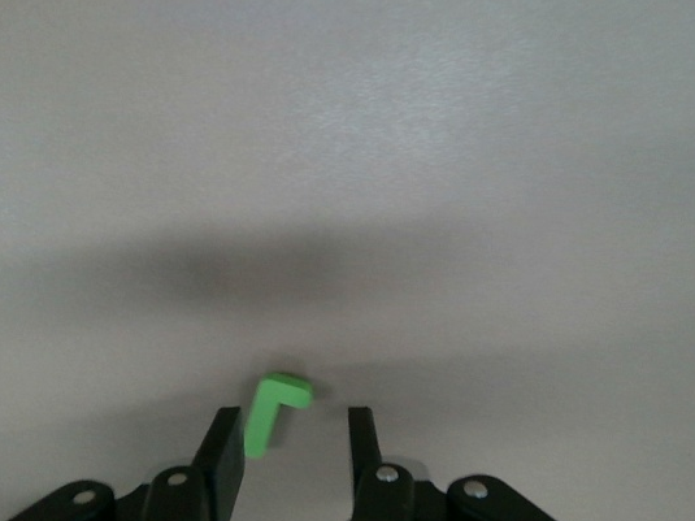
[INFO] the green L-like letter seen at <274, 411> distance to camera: 168 mm
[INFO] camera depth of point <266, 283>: 174 mm
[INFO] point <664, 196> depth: 175 mm
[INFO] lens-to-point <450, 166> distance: 170 mm
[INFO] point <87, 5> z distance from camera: 157 mm
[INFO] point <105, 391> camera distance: 177 mm
